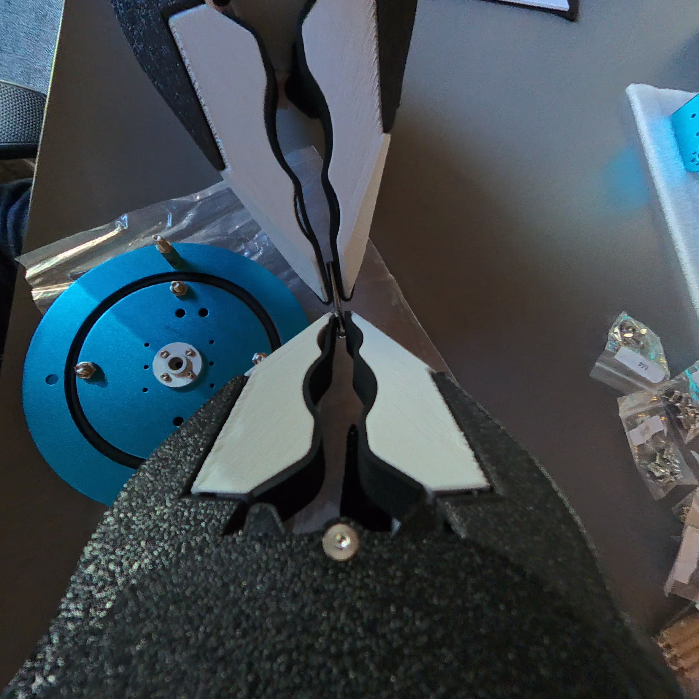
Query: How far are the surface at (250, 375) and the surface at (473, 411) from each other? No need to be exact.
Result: 7 cm
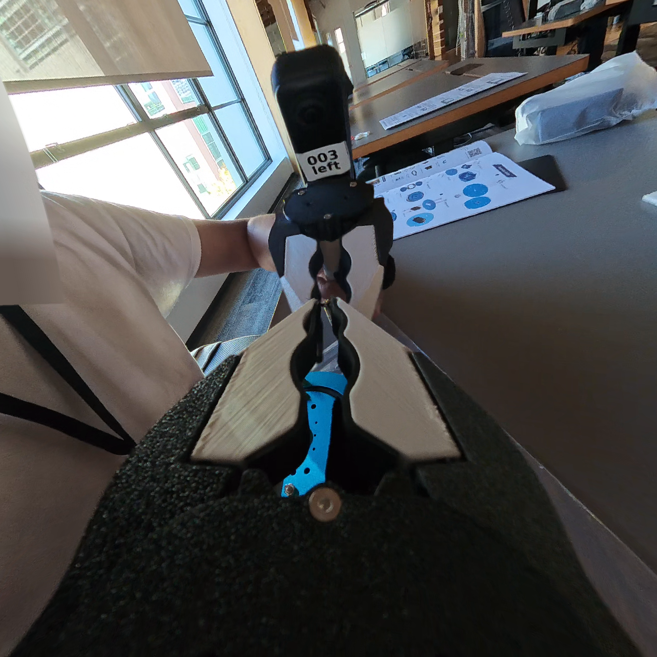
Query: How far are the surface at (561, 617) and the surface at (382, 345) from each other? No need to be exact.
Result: 7 cm
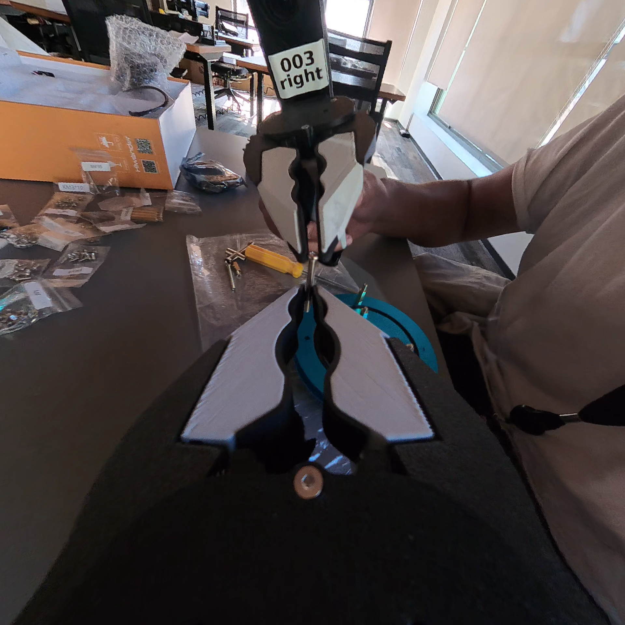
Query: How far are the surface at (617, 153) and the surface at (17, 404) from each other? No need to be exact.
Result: 52 cm
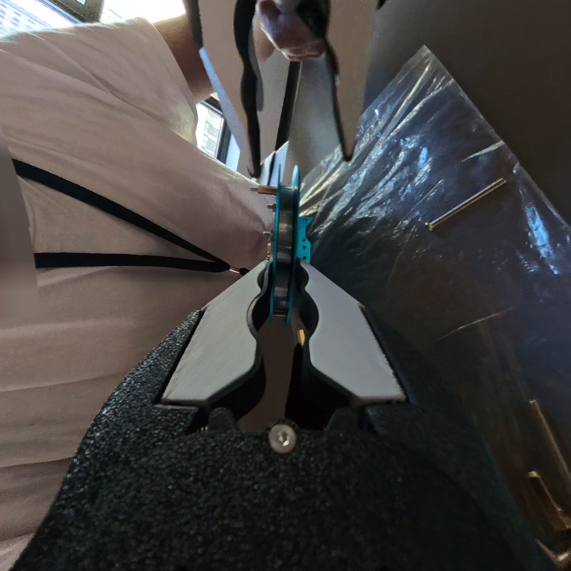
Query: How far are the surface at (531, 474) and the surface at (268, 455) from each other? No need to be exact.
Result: 12 cm
